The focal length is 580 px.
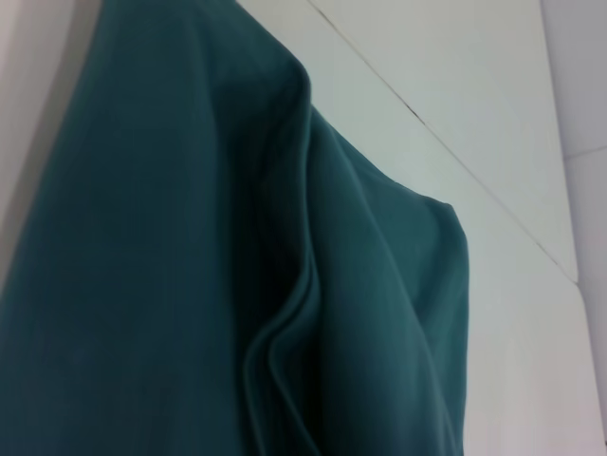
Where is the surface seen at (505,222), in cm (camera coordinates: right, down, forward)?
(19.4, -0.9, 54.0)

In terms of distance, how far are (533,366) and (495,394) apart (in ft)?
0.357

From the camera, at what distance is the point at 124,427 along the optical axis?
0.576 feet

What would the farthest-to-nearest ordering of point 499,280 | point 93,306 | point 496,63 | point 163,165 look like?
point 496,63 > point 499,280 > point 163,165 > point 93,306

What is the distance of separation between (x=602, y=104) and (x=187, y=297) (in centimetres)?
79.8

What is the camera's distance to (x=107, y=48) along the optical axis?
200 millimetres

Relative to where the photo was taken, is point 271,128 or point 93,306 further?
point 271,128

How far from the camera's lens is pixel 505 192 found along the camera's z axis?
0.559m

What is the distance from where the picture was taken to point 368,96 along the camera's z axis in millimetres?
359

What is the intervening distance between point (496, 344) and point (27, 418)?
375 millimetres

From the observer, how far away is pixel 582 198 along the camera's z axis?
80.0 centimetres

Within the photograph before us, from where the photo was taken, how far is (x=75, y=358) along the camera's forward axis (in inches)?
6.55

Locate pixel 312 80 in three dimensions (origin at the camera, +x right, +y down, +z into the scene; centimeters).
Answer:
(0.8, -8.1, 30.8)

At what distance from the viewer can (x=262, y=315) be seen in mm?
233

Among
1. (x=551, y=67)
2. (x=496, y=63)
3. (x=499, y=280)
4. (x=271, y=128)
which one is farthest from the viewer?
(x=551, y=67)

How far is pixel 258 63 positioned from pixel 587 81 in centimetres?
73.5

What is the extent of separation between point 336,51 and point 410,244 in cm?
12.3

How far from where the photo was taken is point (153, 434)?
0.600 ft

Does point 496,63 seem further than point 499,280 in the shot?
Yes

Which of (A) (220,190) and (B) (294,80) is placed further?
(B) (294,80)

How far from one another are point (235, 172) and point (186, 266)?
0.052 m

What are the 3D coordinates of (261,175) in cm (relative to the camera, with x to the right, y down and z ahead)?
(-1.6, -2.5, 25.1)

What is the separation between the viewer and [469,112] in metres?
0.520
